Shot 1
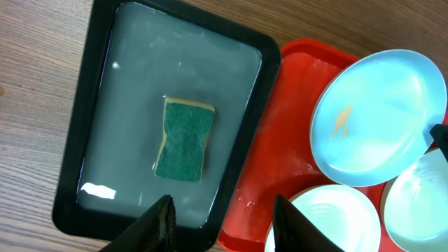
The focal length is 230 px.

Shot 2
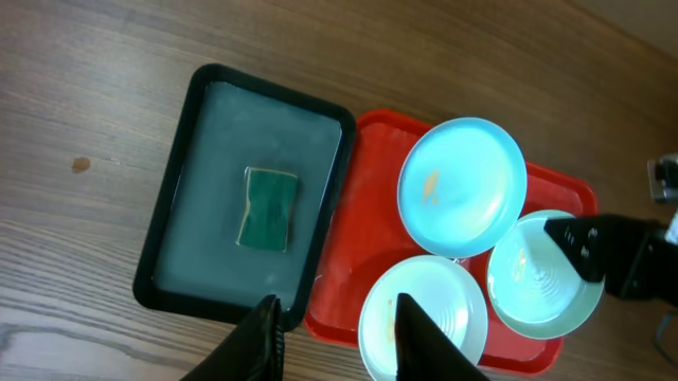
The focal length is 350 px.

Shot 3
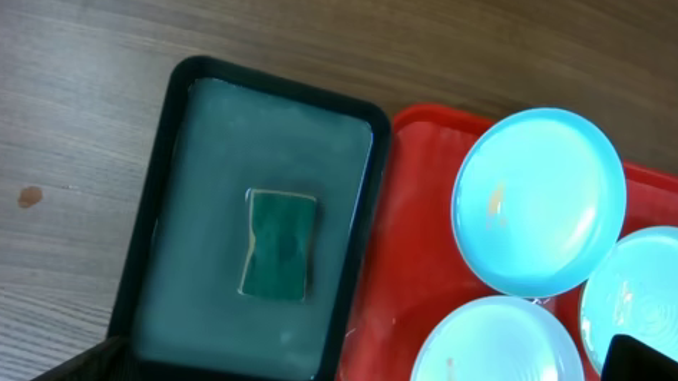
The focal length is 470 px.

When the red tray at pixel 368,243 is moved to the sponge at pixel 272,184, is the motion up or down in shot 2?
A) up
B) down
A
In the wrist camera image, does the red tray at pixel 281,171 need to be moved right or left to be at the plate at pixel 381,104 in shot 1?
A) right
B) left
A
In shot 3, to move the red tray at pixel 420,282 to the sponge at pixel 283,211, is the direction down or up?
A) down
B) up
B
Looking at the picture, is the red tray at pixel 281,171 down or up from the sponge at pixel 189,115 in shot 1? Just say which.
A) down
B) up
A
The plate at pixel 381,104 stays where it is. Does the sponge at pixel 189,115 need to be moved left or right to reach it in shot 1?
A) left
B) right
B
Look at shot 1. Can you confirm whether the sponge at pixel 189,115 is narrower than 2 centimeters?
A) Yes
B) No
B
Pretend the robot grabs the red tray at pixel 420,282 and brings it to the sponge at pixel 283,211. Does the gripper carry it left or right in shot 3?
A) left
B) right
A
